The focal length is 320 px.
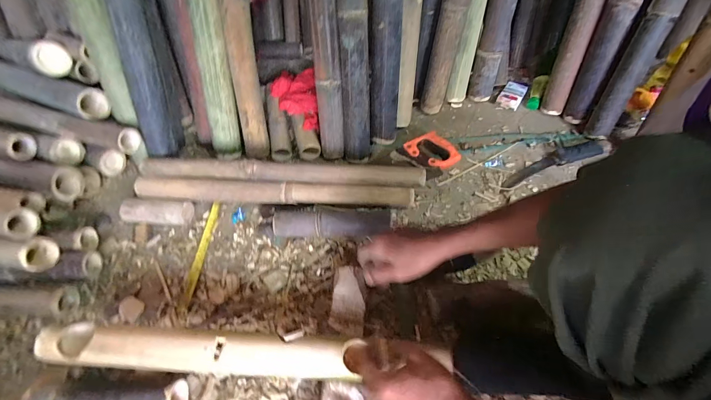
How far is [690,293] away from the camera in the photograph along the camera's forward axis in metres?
0.16

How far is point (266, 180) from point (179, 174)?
20.2 centimetres

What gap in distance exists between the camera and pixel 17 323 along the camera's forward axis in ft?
2.17

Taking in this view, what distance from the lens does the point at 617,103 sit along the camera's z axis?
77.1 centimetres

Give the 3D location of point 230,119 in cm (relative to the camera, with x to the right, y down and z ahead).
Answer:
(-30.9, -20.0, 80.4)

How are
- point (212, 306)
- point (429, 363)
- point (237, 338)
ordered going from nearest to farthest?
point (429, 363), point (237, 338), point (212, 306)

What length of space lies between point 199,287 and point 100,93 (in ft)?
1.70

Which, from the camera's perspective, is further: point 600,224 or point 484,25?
point 484,25

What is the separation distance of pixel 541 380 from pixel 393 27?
28.07 inches

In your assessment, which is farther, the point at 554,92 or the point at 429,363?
the point at 554,92

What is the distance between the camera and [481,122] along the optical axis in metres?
0.90

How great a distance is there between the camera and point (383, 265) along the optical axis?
49.4 centimetres

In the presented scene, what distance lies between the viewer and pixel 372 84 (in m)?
0.76

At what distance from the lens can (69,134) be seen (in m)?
0.77

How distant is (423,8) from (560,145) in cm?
47.8

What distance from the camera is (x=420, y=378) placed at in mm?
390

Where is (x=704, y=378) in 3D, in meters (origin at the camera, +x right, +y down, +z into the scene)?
(0.195, 0.100, 0.182)

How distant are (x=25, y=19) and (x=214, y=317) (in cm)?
102.4

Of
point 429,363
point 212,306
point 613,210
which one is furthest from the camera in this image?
point 212,306

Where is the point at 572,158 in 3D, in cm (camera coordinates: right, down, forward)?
(51.7, -9.8, 77.3)

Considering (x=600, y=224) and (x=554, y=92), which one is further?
(x=554, y=92)

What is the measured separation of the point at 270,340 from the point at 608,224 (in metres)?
0.50

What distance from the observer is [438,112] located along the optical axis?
93.6 cm
